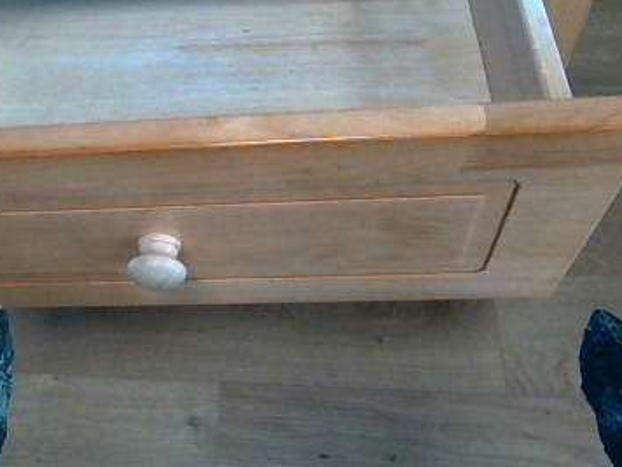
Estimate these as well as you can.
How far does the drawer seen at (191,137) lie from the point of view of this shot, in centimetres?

24.0 cm

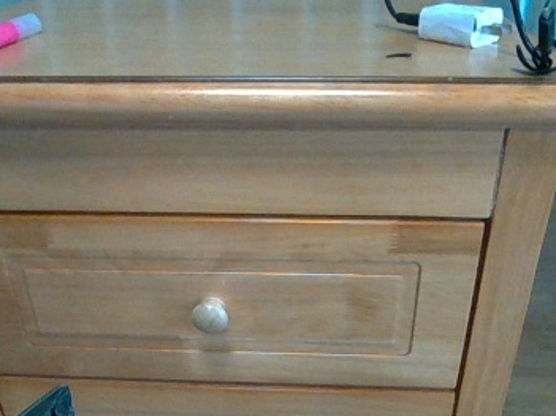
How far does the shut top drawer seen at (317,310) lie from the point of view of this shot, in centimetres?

44.8 cm

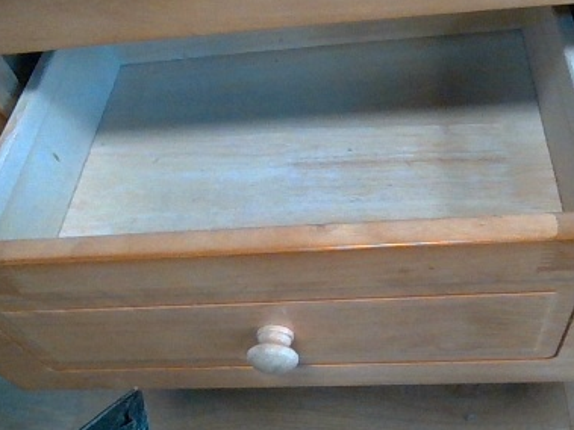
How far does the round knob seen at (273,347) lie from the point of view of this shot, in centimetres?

29.4 cm

